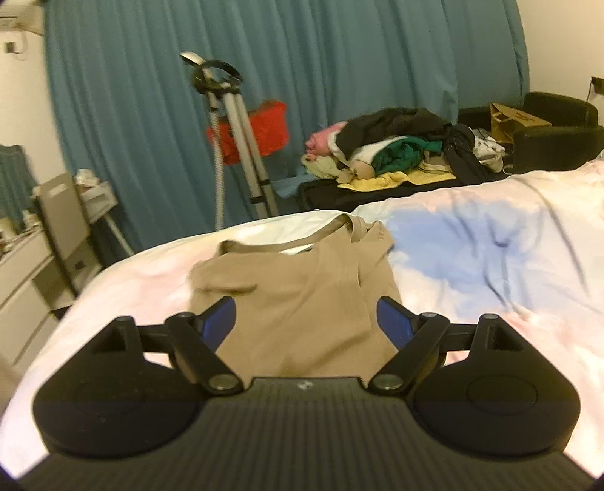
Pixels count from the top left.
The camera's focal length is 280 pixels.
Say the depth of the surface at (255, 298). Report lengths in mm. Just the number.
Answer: 340
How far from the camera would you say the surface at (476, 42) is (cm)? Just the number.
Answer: 108.9
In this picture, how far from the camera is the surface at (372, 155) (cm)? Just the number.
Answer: 101.1
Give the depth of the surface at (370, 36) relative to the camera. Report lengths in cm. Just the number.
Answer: 113.2
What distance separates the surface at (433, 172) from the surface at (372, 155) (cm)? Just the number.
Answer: 25.9
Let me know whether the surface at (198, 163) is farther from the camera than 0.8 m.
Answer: yes
